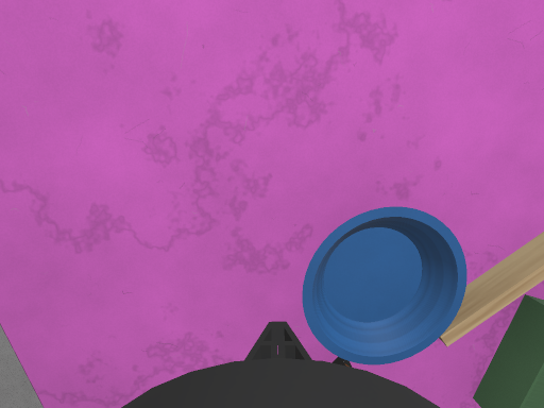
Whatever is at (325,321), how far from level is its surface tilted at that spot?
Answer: 58°.
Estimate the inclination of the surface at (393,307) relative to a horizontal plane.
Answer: 1°.
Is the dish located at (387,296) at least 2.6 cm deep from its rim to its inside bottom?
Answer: No.
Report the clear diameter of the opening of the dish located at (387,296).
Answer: 7.6 cm.
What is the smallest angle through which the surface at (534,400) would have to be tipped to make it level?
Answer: 0°.
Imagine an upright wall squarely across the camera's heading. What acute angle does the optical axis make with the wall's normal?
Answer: 76°.
